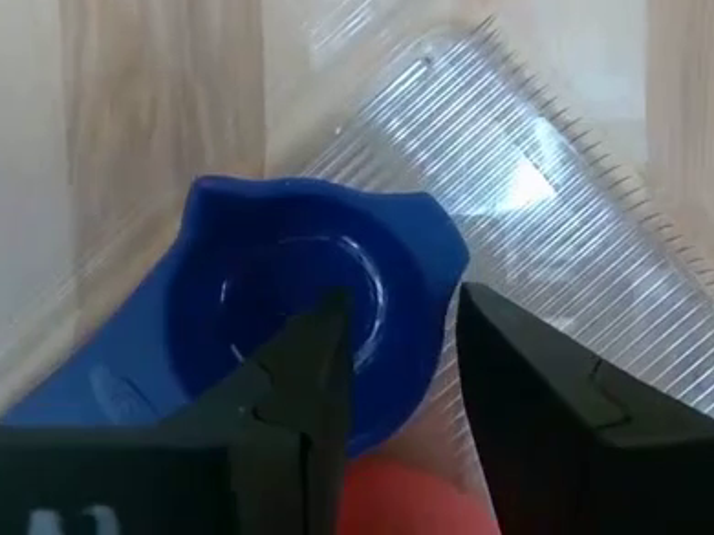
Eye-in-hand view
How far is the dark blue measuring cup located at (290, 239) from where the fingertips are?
About 3 cm.
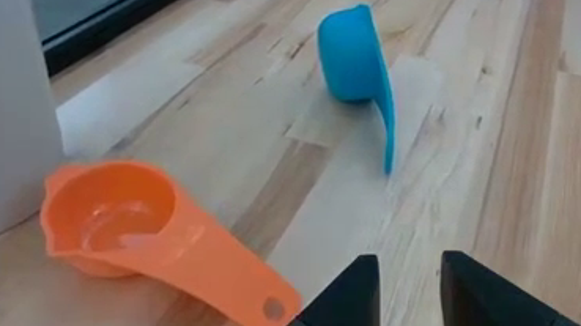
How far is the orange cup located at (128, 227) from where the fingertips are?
About 20 cm.
